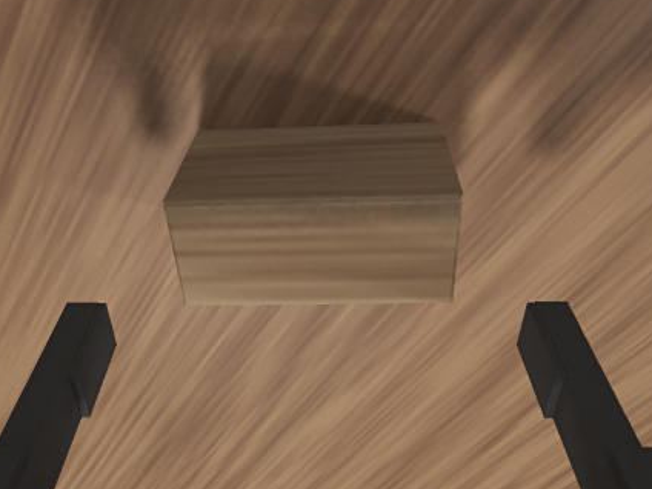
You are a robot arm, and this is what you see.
<question>Report the depth value at the block seen at (316,216). Roughly is fine.</question>
<answer>Roughly 15 cm.</answer>
<question>Compute the depth of the surface at (208,177) in camera coordinates. Roughly is fine.</question>
<answer>Roughly 16 cm.</answer>
<question>Range to the surface at (71,9)? Roughly is fine.</question>
<answer>Roughly 17 cm.</answer>
<question>Which is closer to the camera if you compare the surface at (469,37) and the surface at (71,211)?</question>
<answer>The surface at (469,37).</answer>
<question>Is the surface at (251,442) farther from the camera than the surface at (468,126)? True or false?</question>
<answer>True.</answer>
<question>distance from camera to the surface at (403,160)? Roughly is fine.</question>
<answer>Roughly 16 cm.</answer>
